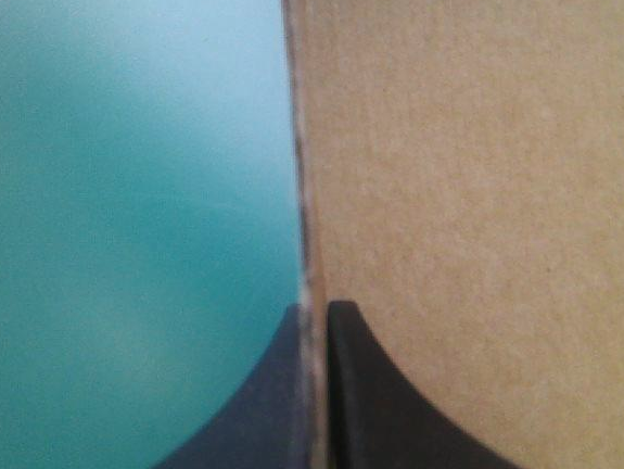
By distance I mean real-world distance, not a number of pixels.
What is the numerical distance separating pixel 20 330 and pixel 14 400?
0.144 feet

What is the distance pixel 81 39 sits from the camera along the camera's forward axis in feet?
1.304

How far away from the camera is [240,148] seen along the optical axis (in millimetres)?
339

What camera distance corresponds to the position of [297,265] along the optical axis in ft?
1.029

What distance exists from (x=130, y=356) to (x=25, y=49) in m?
0.257

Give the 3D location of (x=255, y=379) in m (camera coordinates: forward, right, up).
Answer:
(0.086, -0.009, -0.023)

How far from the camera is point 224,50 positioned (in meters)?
0.356

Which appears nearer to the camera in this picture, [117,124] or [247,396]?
[247,396]

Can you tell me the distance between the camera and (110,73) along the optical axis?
0.383m

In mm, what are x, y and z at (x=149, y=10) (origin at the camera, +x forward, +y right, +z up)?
(382, -117, 162)

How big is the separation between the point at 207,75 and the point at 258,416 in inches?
12.44

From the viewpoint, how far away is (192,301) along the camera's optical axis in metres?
0.331

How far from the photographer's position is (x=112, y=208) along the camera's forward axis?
363mm

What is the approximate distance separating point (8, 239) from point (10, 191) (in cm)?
3.5

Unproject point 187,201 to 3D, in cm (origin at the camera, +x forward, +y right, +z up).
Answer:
(34.5, -8.0, 2.1)

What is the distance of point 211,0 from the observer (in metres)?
0.366

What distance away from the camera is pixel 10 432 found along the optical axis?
359 mm

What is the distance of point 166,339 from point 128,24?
0.227 meters

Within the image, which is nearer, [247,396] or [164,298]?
[247,396]

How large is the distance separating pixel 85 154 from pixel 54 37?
106 mm
